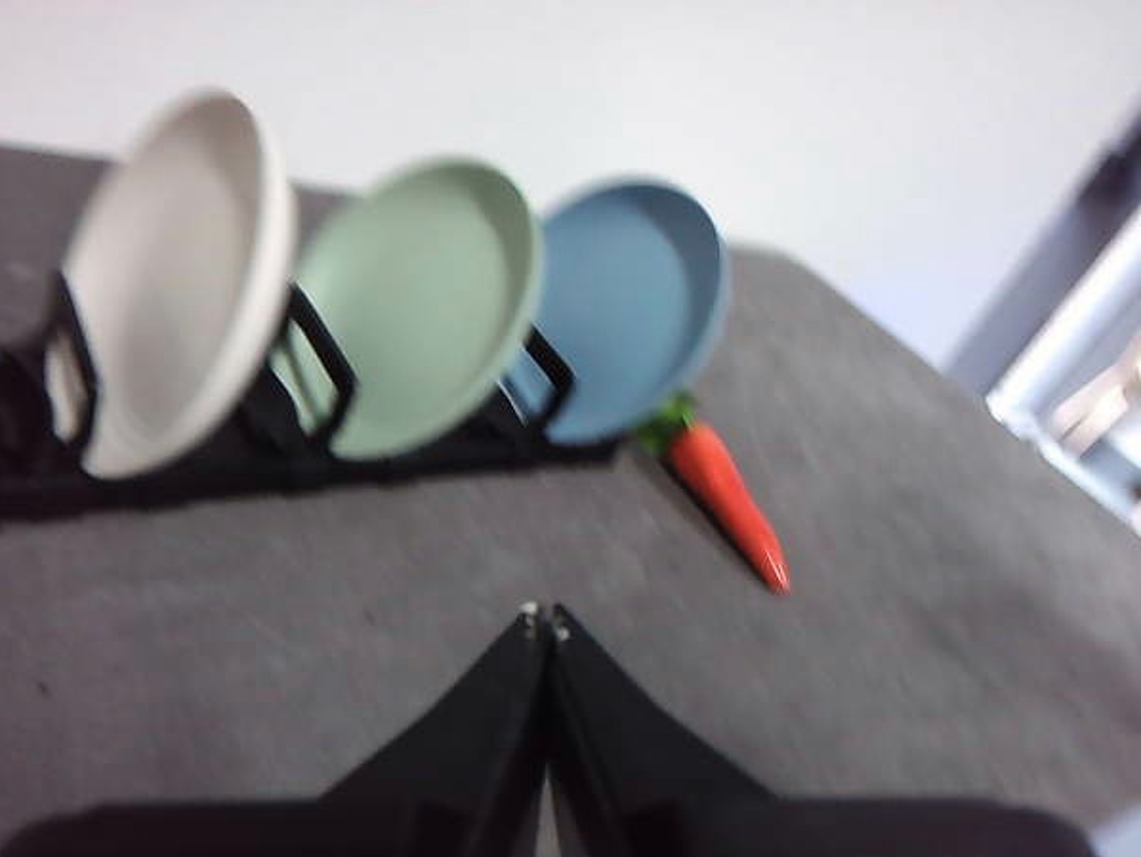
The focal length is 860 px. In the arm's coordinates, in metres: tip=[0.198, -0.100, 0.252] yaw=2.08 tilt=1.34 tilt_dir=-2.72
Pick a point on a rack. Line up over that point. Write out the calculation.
Rack: pixel (10, 468)
Going straight down, the gripper lands: below the picture
Offset right in the picture ≈ -0.194 m
Offset up in the picture ≈ 0.248 m
Picture right, in the arm's axes = (cos(yaw), sin(yaw)) = (cos(2.08), sin(2.08)) = (-0.487, 0.873)
Picture up, in the arm's axes = (-sin(yaw), cos(yaw)) = (-0.873, -0.487)
Move = offset right × picture right + offset up × picture up = -0.194 × (-0.487, 0.873) + 0.248 × (-0.873, -0.487) = (-0.122, -0.290) m
Goal = tip + move = (0.198, -0.100) + (-0.122, -0.290) = (0.076, -0.390) m
Length of the move = √((-0.122)² + (-0.290)²) = 0.315 m
Lined up before moving (within 0.02 m)? 0.315 ≥ 0.02, so no
